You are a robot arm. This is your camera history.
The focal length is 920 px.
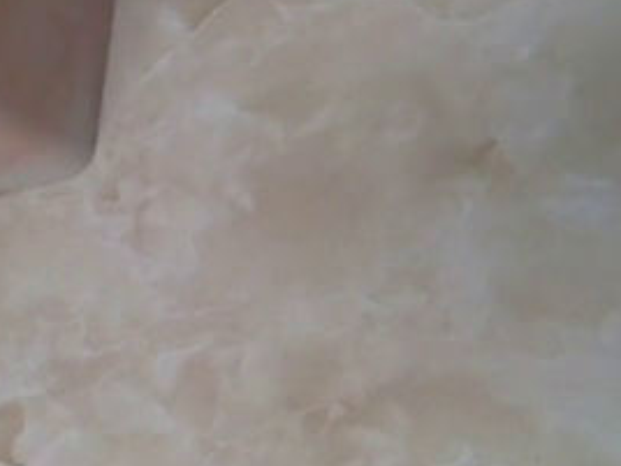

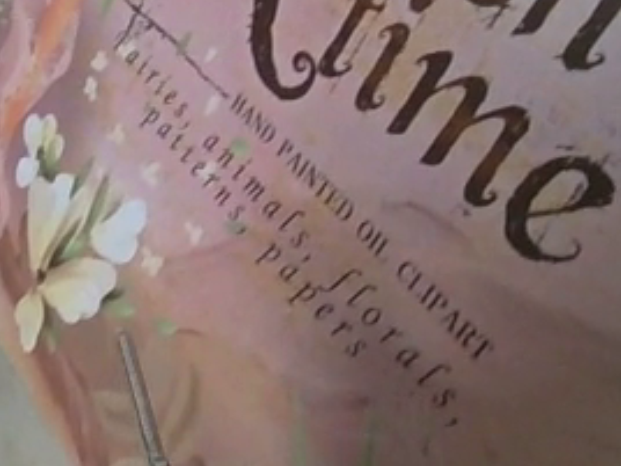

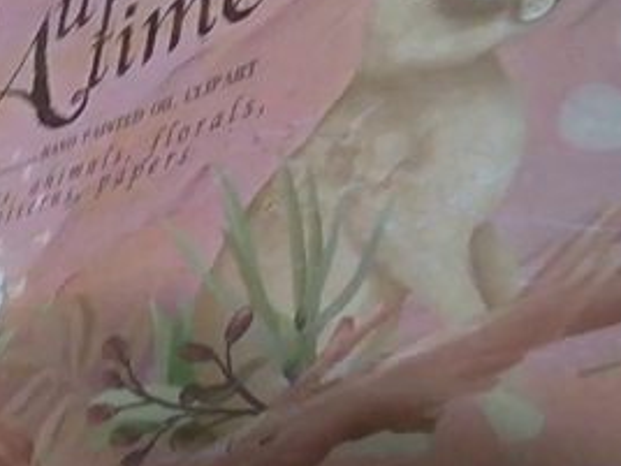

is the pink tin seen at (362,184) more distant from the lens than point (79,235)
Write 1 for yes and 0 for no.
0
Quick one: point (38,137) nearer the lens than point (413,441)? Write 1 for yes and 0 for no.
0
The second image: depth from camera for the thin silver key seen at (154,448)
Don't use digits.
five inches
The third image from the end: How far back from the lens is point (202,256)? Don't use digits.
thirteen inches
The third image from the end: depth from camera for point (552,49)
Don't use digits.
eleven inches
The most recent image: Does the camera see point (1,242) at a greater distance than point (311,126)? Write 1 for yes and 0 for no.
1
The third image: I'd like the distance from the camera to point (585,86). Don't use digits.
four inches
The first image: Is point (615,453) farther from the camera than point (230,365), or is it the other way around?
point (230,365)
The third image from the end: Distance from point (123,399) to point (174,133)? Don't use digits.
four inches
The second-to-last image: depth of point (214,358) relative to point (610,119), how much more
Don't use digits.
one inch
